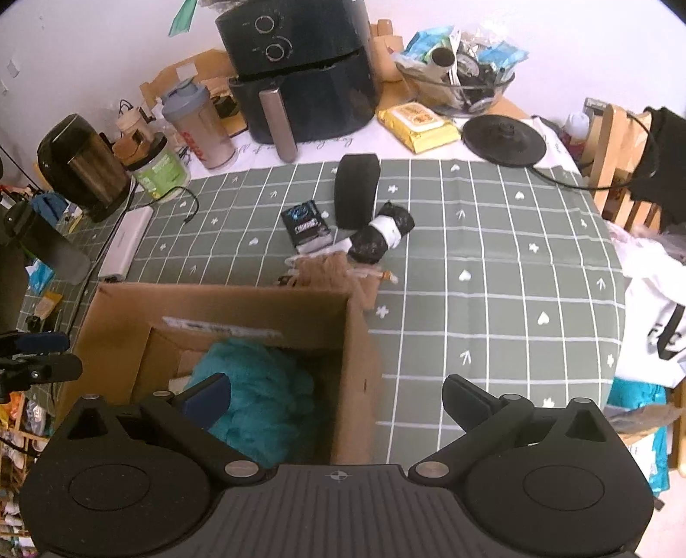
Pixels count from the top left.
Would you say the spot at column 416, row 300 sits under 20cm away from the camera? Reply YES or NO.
NO.
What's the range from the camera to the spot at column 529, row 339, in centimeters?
Roughly 31.3cm.
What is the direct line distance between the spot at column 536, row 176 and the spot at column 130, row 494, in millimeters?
Roughly 559mm.
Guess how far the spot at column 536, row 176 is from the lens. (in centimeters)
Roughly 43.1cm.
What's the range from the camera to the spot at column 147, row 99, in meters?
Roughly 0.813m.
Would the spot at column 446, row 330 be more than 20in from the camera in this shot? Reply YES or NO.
NO.
